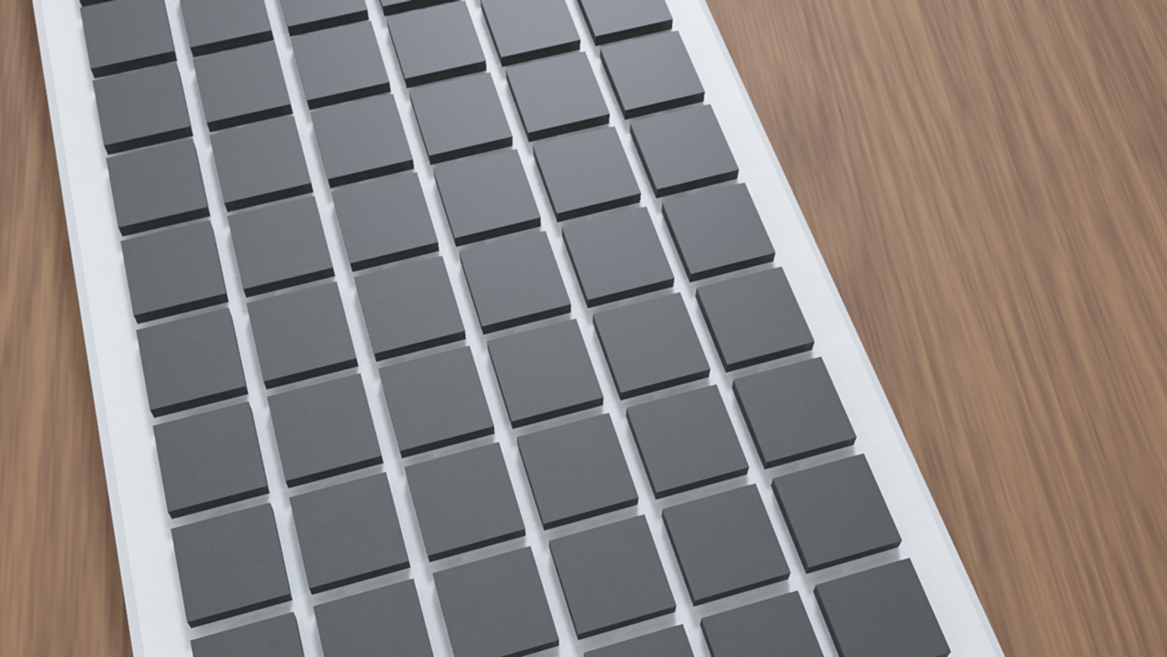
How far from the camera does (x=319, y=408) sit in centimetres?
24.3

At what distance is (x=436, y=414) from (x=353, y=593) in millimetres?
32

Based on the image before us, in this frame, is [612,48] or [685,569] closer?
[685,569]

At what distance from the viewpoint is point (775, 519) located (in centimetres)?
23.8

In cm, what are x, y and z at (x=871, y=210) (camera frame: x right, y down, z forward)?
(5.6, -2.3, 28.6)

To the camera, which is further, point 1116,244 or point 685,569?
point 1116,244

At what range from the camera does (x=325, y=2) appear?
0.288 meters

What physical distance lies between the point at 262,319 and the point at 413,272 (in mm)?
27

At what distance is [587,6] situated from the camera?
28.8 centimetres

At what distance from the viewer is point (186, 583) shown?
22.7 centimetres

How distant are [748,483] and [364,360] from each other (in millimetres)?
69

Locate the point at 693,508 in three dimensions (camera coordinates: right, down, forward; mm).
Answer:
(18, 29, 235)

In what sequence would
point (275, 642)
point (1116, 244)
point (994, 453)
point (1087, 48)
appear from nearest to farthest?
point (275, 642) < point (994, 453) < point (1116, 244) < point (1087, 48)

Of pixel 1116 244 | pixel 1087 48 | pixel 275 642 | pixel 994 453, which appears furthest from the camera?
pixel 1087 48

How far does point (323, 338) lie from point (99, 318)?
0.040 meters

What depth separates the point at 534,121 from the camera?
27.4 centimetres

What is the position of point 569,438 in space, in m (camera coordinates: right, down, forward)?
(-0.002, 0.018, 0.241)

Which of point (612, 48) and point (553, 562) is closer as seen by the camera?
point (553, 562)

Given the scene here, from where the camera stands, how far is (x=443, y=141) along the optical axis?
0.890ft

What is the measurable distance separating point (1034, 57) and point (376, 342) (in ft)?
0.503

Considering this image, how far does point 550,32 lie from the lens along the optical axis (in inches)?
11.22

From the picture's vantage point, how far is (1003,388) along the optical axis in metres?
0.266

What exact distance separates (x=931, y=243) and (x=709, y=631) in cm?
9.7
